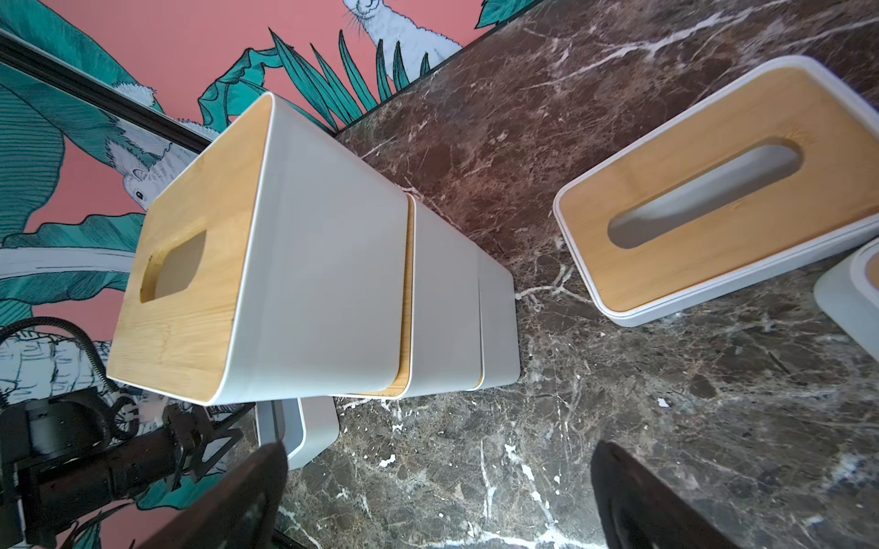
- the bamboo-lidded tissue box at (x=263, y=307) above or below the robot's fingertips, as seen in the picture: above
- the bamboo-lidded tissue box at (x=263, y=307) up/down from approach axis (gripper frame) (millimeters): up by 26
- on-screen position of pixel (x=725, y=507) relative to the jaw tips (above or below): below
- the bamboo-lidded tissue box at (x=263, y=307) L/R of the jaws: left
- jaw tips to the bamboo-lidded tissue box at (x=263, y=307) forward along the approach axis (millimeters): 40
